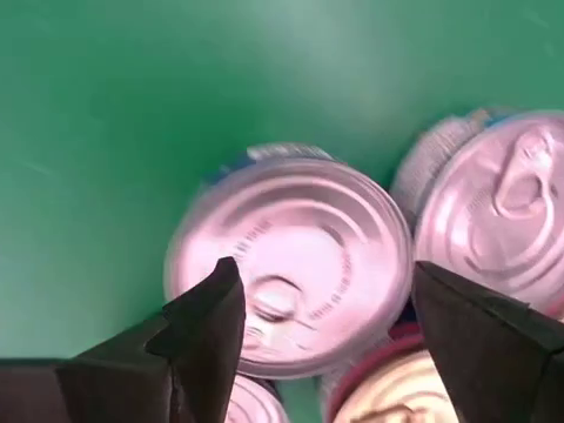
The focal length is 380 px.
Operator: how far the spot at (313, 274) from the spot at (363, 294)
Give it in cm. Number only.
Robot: 2.2
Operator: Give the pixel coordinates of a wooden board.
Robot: Not in the image.
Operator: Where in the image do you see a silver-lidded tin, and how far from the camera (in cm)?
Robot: (294, 254), 13.3 cm
